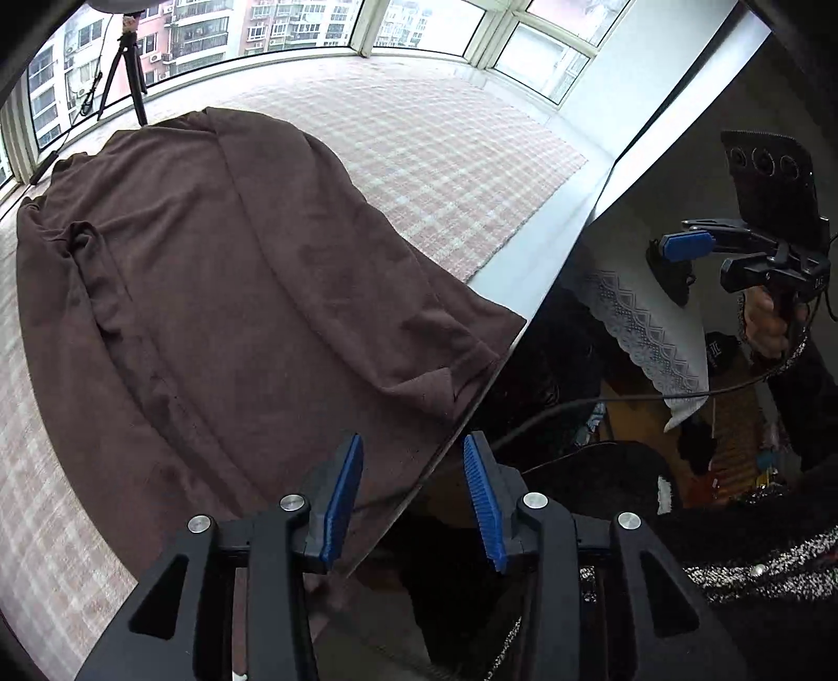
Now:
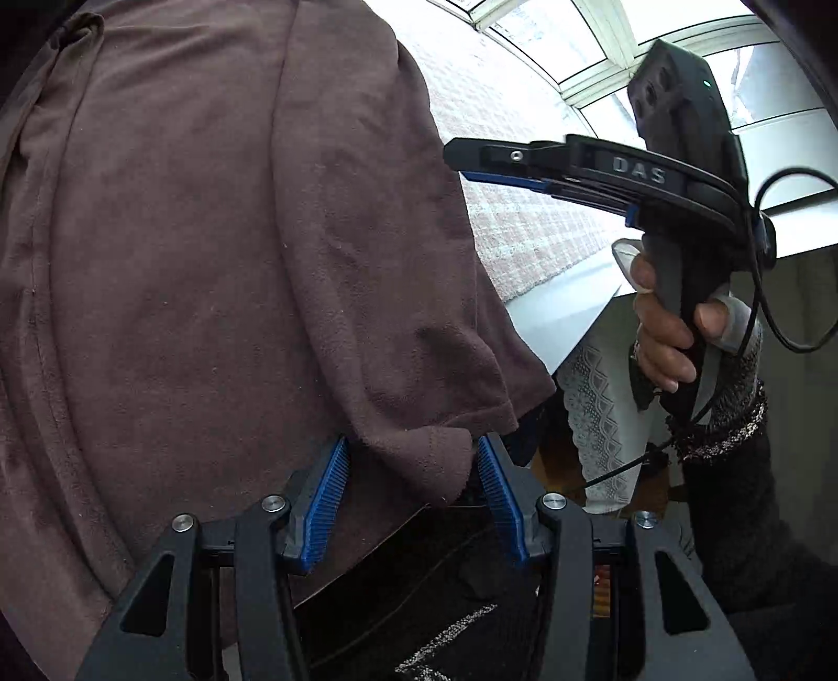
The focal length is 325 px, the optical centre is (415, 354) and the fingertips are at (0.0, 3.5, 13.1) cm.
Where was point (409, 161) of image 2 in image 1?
[354, 224]
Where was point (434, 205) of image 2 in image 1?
[381, 245]
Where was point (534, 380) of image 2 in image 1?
[508, 321]
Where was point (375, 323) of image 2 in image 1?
[373, 334]
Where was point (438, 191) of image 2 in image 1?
[378, 234]
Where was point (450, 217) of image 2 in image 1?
[393, 247]
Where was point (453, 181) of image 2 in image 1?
[384, 222]
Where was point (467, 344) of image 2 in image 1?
[433, 322]
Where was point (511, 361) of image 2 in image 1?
[484, 316]
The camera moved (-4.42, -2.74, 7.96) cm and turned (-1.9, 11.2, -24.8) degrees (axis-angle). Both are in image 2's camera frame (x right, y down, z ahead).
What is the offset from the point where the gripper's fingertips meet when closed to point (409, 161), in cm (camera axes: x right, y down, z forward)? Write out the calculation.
In image 1: (354, 224)
Lens distortion: noticeable, but triangulation still works here
Corrected for the turn = (354, 224) rotated by (1.9, -11.2, 24.8) degrees = (353, 178)
Parallax in x = 353 − 409 = -56 px
Pixels from centre = 353 − 415 = -62 px
Depth = (focal length × move right − pixels from centre × move ahead) / parallax = (325 × (-4.42) − (-62) × 7.96) / (-56) = (-1436.5 − (-493.52)) / (-56) = -942.98 / (-56) = 16.8 cm
Right of the camera ≈ -0.4 cm
Down from the camera ≈ -11.4 cm
From the fingertips = (right, down, depth) − fingertips = (-0.4, -11.4, 16.8) − (0.0, 3.5, 13.1) = (-0.4, -14.9, 3.7) cm
Is that point where the fingertips would close? no
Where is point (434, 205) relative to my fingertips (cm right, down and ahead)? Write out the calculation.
In image 1: (381, 245)
Lens distortion: small
Corrected for the turn = (381, 245) rotated by (1.9, -11.2, 24.8) degrees = (370, 212)
Parallax in x = 370 − 434 = -64 px
Pixels from centre = 370 − 415 = -45 px
Depth = (focal length × move right − pixels from centre × move ahead) / parallax = (325 × (-4.42) − (-45) × 7.96) / (-64) = (-1436.5 − (-358.2)) / (-64) = -1078.3 / (-64) = 16.8 cm
Right of the camera ≈ 1.0 cm
Down from the camera ≈ -8.4 cm
From the fingertips = (right, down, depth) − fingertips = (1.0, -8.4, 16.8) − (0.0, 3.5, 13.1) = (1.0, -11.9, 3.7) cm
Is that point where the fingertips would close? no
